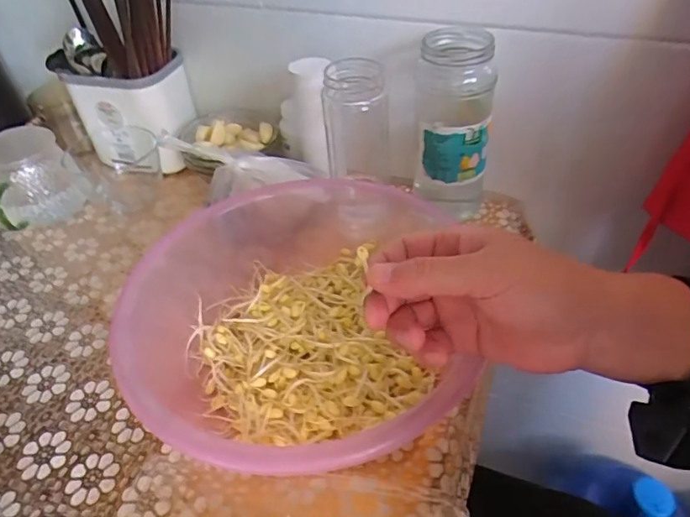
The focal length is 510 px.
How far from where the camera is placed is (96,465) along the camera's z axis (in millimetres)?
399

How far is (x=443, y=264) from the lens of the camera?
0.29m

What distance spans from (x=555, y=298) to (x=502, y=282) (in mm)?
29

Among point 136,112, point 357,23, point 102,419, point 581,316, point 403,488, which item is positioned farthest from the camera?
point 136,112

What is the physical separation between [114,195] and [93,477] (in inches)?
13.75

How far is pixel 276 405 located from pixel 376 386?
7.7 cm

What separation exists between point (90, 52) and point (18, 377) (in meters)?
0.36

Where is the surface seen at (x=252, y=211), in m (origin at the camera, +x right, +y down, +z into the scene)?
(-0.099, -0.051, 0.547)

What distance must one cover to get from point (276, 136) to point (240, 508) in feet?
1.37

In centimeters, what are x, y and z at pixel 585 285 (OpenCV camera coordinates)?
(12.9, 1.5, 27.4)

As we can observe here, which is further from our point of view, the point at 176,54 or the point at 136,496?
the point at 176,54

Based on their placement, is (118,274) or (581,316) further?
(118,274)

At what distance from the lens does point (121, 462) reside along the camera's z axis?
0.40 metres

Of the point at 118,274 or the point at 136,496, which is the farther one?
the point at 118,274

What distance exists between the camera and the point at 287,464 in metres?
0.30

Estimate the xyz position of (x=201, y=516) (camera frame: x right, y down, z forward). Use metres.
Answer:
(-0.101, 0.181, 0.360)

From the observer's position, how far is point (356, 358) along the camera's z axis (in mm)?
401

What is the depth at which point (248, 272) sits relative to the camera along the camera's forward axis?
55.9 cm

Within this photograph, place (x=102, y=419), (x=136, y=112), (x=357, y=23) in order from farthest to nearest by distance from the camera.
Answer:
1. (x=136, y=112)
2. (x=357, y=23)
3. (x=102, y=419)

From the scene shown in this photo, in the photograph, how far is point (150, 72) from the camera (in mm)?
606

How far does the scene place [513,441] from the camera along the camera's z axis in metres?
0.94

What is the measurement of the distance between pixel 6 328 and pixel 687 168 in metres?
0.65

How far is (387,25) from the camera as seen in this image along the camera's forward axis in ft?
1.75
